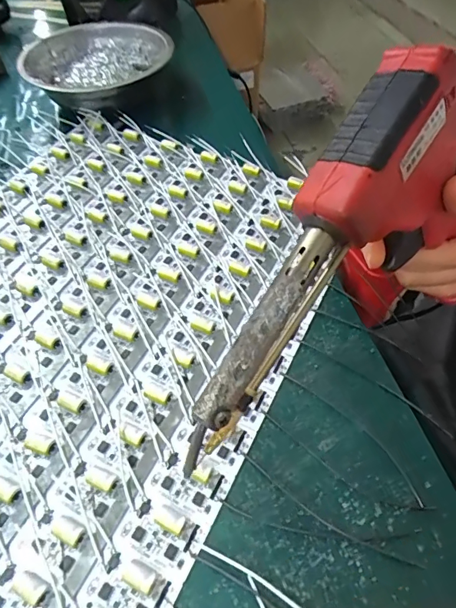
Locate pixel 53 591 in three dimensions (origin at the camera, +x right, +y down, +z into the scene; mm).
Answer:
(-67, 111, 170)

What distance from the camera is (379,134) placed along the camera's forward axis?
161 mm

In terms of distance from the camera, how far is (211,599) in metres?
0.170

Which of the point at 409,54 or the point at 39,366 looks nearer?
the point at 409,54

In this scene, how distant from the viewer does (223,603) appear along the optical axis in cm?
16.9

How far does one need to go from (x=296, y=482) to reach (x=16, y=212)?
25.5cm

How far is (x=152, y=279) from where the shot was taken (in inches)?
10.39

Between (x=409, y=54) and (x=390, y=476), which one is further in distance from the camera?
(x=390, y=476)

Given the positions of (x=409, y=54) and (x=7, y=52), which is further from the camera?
(x=7, y=52)

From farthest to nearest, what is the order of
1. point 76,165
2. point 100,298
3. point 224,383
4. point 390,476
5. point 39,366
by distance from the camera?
1. point 76,165
2. point 100,298
3. point 39,366
4. point 390,476
5. point 224,383

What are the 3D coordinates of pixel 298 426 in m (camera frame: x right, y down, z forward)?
(0.033, 0.058, 0.209)

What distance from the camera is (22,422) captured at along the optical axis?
0.213m

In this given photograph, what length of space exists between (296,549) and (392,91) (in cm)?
18.4

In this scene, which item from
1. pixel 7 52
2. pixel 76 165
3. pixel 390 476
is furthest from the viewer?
pixel 7 52

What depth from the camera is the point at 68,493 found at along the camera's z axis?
193 millimetres

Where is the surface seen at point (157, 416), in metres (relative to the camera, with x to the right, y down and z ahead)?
(-0.034, 0.054, 0.213)

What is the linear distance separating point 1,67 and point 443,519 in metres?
0.549

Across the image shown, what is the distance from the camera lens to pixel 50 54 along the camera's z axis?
1.337ft

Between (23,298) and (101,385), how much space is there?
0.081 m

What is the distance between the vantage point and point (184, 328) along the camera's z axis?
241 millimetres

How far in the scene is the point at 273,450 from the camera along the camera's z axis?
203mm

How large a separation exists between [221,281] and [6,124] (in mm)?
273
